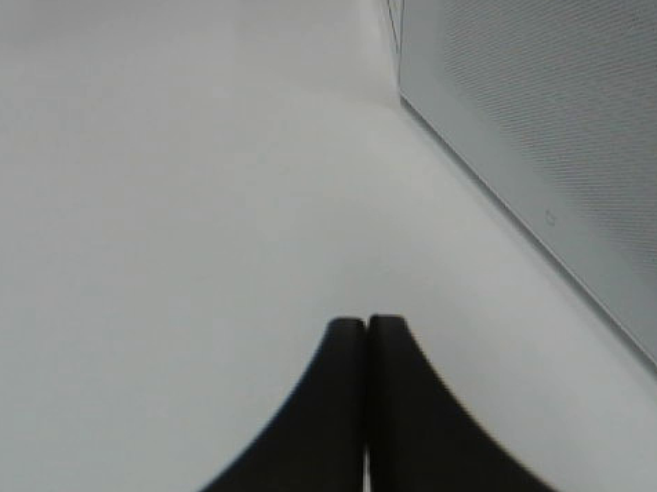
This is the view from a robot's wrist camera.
please estimate depth for the spot seen at [617, 123]
Use inches. Number only. 11.8
I want to know how far point [250, 320] is from point [469, 281]. Use inches. Number only. 5.3
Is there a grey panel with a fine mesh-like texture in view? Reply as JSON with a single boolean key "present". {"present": true}
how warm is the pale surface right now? Can't tell its temperature from a photo.
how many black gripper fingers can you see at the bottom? Two fingers
Tell me how far into the scene point [250, 320] sits, measured from the camera. Use inches. Number only. 16.2
